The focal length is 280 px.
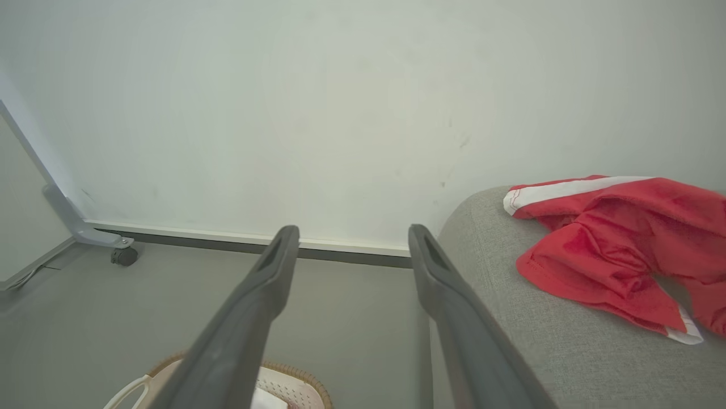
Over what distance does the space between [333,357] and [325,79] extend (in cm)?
54.0

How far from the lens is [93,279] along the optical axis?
0.753m

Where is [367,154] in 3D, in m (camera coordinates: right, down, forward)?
(0.008, -0.145, 0.565)

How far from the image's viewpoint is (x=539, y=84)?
1.439 ft

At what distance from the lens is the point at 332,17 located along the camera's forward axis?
441mm

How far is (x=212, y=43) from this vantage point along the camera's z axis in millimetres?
497

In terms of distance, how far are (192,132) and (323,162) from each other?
0.309 meters

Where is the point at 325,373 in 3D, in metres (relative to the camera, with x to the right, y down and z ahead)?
(-0.076, 0.292, 0.534)

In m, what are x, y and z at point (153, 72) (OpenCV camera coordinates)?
(-0.437, -0.317, 0.548)

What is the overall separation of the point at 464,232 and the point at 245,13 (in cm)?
51.2

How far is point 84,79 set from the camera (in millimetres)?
582

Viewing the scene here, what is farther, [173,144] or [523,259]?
[173,144]

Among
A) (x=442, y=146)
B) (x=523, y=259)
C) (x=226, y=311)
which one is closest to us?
(x=226, y=311)

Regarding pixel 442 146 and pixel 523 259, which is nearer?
pixel 523 259

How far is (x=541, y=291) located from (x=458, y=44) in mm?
393

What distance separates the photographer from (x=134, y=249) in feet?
2.570

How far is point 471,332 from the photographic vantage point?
6.5 centimetres

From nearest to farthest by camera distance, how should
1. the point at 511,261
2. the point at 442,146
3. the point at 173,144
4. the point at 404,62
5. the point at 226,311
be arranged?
1. the point at 226,311
2. the point at 511,261
3. the point at 404,62
4. the point at 442,146
5. the point at 173,144

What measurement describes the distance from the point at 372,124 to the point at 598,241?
0.407 m

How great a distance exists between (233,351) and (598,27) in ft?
1.925

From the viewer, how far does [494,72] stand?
0.442 meters

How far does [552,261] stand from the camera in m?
0.244
